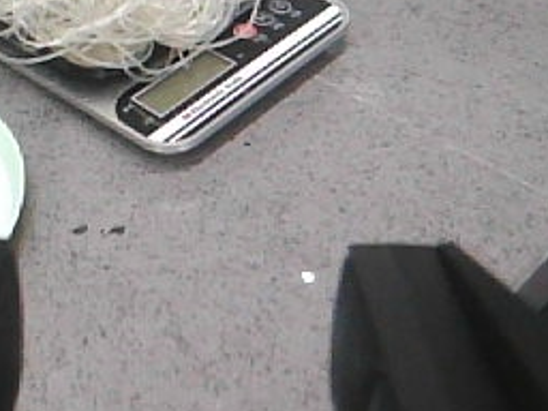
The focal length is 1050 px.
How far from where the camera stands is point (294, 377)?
0.415m

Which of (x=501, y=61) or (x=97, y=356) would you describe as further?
(x=501, y=61)

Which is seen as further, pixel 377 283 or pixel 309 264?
pixel 309 264

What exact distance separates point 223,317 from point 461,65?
7.98 inches

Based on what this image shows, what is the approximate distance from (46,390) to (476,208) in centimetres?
20.1

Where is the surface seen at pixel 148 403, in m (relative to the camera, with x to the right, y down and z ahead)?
(-0.048, 0.074, 0.408)

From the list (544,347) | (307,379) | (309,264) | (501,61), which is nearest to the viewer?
(544,347)

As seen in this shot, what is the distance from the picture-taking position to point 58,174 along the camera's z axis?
498 millimetres

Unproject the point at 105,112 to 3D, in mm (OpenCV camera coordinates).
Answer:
(-80, -44, 497)

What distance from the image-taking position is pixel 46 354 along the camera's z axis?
424 mm

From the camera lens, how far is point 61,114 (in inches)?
20.82

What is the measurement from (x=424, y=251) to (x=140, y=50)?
40.9cm

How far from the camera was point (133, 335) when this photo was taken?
1.413 ft

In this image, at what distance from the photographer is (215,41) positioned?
0.535 meters

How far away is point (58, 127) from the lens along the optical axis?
0.522 m

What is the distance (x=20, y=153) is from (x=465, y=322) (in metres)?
0.398

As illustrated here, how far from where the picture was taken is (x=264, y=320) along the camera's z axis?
17.12 inches

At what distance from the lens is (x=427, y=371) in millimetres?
98

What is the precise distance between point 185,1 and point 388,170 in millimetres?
126

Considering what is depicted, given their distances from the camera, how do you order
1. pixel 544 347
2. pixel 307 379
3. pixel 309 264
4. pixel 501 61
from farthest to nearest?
pixel 501 61 → pixel 309 264 → pixel 307 379 → pixel 544 347

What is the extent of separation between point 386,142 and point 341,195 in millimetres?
43

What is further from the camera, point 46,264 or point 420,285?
point 46,264

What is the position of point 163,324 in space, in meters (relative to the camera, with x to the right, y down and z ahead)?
(-0.045, 0.048, 0.434)
